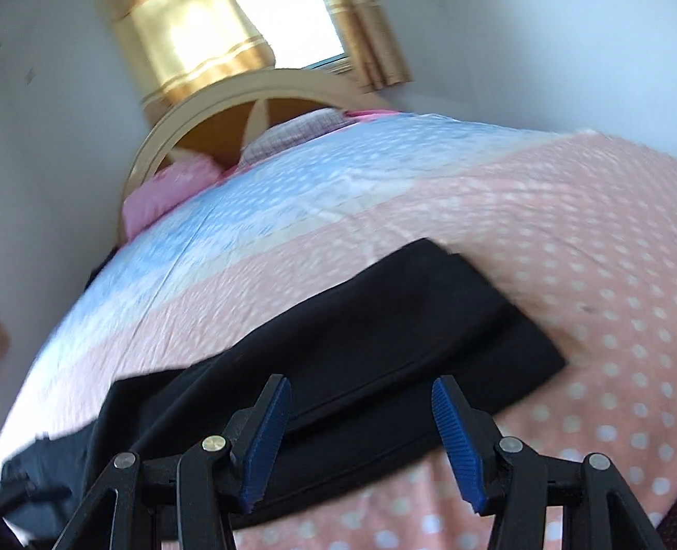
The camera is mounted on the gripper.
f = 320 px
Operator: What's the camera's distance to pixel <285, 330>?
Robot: Around 210 millimeters.
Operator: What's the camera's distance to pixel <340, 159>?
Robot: Around 786 millimeters.
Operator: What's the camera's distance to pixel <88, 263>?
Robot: Around 1856 millimeters.
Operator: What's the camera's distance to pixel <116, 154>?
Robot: Around 1611 millimeters.
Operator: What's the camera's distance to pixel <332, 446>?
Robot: Around 151 millimeters.
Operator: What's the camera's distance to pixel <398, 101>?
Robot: Around 1748 millimeters.
